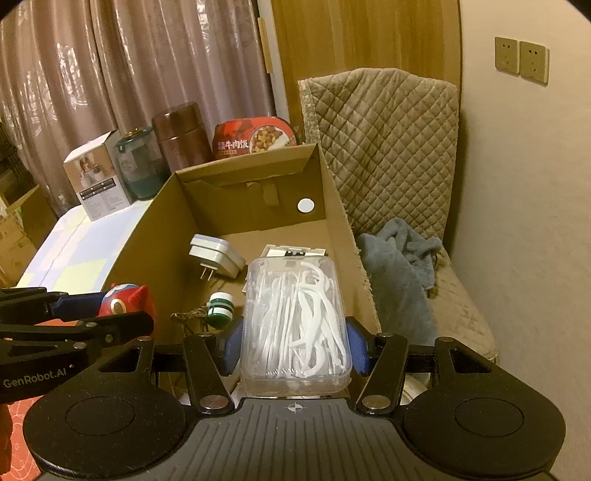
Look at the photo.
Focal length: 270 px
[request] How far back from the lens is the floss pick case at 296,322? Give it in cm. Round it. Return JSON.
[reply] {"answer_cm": 13}
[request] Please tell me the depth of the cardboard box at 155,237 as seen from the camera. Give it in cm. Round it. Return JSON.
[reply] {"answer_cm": 30}
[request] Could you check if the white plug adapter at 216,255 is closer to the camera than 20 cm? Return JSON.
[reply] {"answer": false}
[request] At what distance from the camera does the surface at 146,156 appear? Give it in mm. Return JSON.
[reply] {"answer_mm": 549}
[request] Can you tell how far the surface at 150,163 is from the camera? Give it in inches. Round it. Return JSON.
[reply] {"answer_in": 22}
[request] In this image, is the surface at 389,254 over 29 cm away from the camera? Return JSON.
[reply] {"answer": true}
